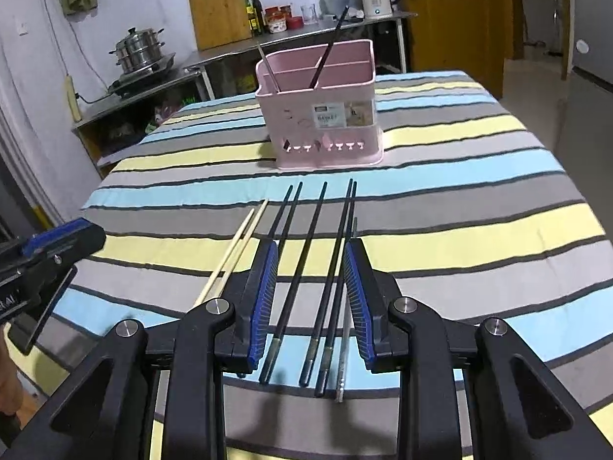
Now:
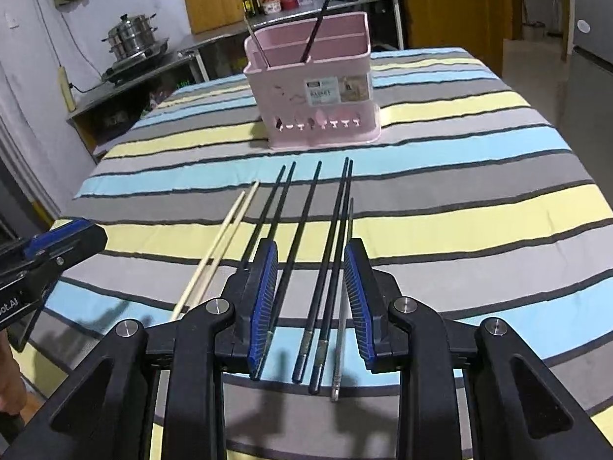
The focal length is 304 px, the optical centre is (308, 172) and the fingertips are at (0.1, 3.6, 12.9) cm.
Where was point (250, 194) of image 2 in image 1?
[259, 212]
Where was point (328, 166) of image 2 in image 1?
[334, 186]
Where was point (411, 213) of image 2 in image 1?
[411, 231]
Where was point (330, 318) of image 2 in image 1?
[335, 327]
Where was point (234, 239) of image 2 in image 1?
[244, 254]
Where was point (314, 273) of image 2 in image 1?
[319, 286]
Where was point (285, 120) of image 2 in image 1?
[292, 142]
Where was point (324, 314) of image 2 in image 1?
[329, 324]
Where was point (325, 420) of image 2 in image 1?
[327, 421]
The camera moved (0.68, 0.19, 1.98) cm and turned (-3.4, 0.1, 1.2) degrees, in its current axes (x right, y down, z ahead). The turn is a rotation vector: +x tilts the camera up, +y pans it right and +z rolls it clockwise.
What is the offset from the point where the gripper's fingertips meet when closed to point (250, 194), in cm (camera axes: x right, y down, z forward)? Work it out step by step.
In image 1: (259, 212)
Lens distortion: small
Without the rotation = (259, 212) rotated by (3.4, -0.1, -1.2) degrees = (259, 195)
Parallax in x = 259 - 250 = 9 px, too small to triangulate
Estimated depth ~ 32.3 cm
Right of the camera = (x - centre x) * depth / focal length = (250 - 308) * 32.3 / 304 = -6.2 cm
Down from the camera = (y - centre y) * depth / focal length = (194 - 172) * 32.3 / 304 = 2.3 cm
Offset = (right, down, depth) - fingertips = (-6.2, 2.3, 32.3) - (0.1, 3.6, 12.9) = (-6.3, -1.3, 19.4) cm
Between the fingers? no
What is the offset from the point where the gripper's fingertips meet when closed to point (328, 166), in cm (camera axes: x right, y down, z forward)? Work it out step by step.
In image 1: (334, 186)
Lens distortion: small
Without the rotation = (334, 186) rotated by (3.4, -0.1, -1.2) degrees = (334, 167)
Parallax in x = 334 - 328 = 6 px, too small to triangulate
Estimated depth ~ 33.7 cm
Right of the camera = (x - centre x) * depth / focal length = (328 - 308) * 33.7 / 304 = 2.2 cm
Down from the camera = (y - centre y) * depth / focal length = (166 - 172) * 33.7 / 304 = -0.7 cm
Offset = (right, down, depth) - fingertips = (2.2, -0.7, 33.7) - (0.1, 3.6, 12.9) = (2.1, -4.3, 20.8) cm
Between the fingers? no
